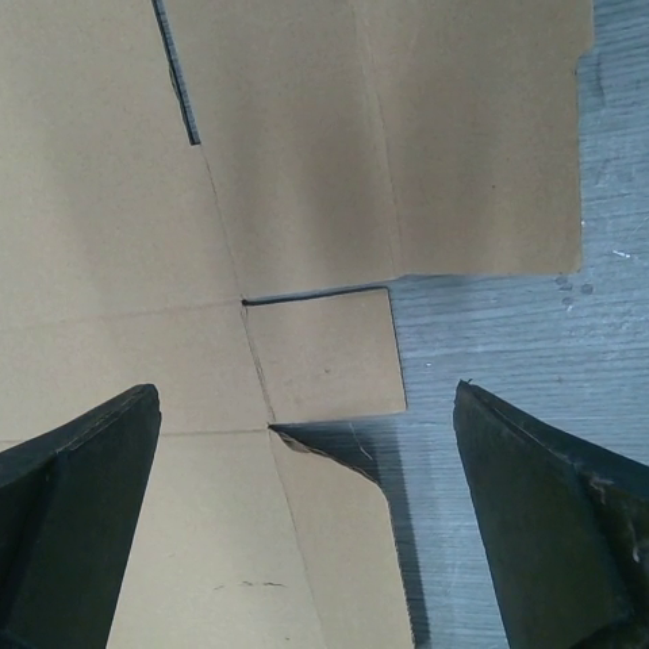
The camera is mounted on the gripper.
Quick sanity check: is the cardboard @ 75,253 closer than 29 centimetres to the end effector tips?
yes
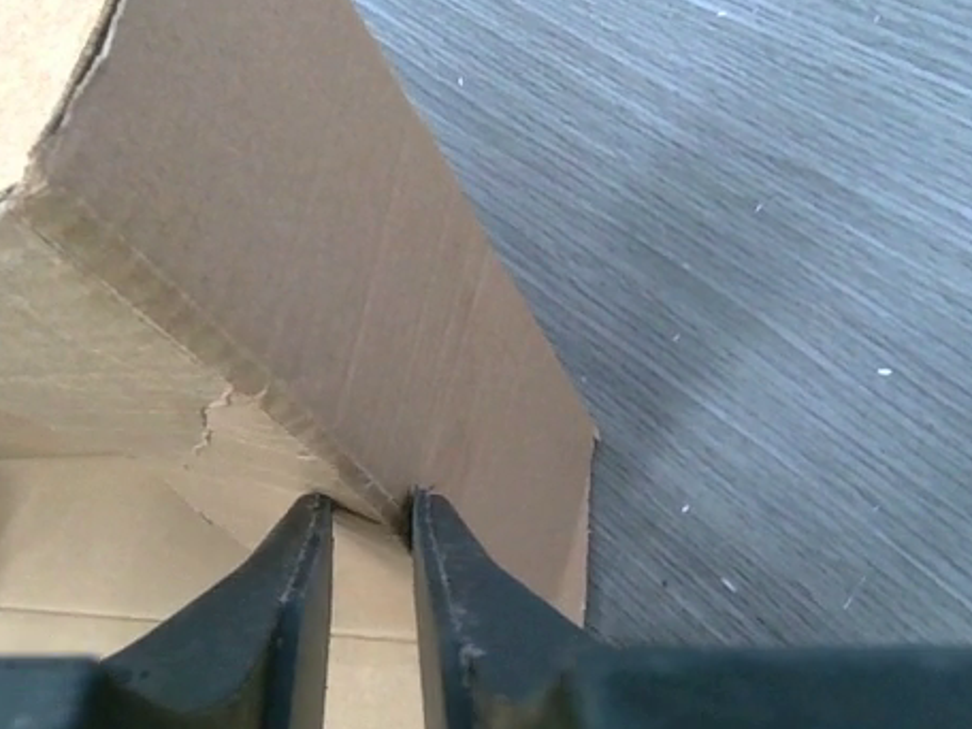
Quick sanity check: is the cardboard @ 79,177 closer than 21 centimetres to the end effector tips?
yes
